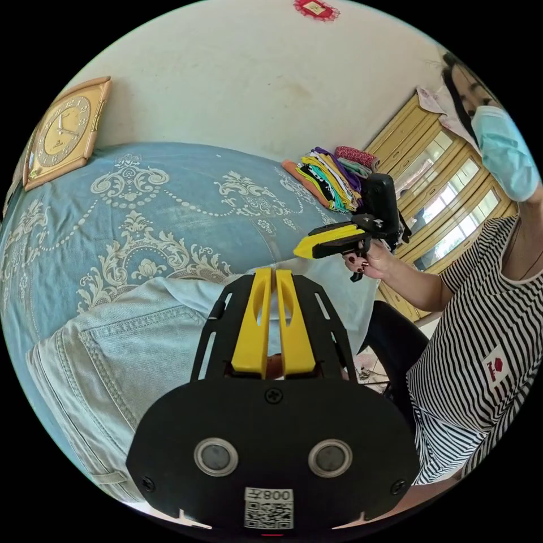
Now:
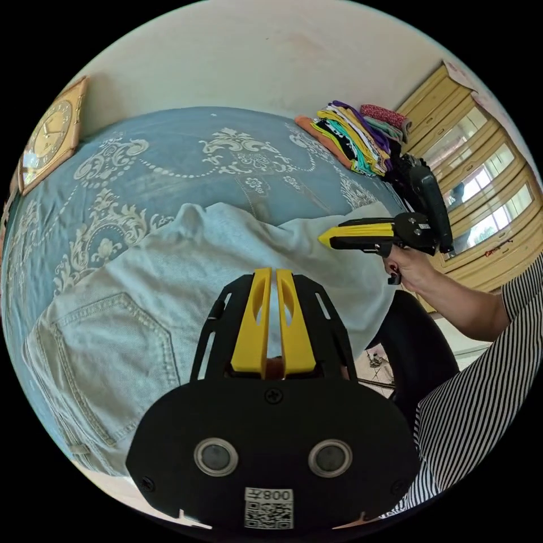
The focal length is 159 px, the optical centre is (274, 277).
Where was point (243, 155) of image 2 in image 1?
[250, 199]
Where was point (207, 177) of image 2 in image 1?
[229, 217]
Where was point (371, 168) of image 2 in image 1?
[345, 207]
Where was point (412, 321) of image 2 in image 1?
[390, 322]
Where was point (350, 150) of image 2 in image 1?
[329, 193]
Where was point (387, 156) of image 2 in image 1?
[359, 195]
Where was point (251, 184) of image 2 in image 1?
[262, 225]
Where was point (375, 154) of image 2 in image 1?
[349, 195]
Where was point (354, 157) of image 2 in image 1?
[332, 198]
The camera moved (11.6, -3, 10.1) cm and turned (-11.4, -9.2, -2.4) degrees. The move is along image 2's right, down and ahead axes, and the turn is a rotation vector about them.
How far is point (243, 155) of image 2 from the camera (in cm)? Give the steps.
Match in image 1: (250, 199)
Lens distortion: too large to triangulate
Estimated depth: about 43.2 cm
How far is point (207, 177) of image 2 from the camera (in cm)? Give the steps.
Match in image 1: (229, 217)
Lens distortion: too large to triangulate
Estimated depth: about 34.8 cm
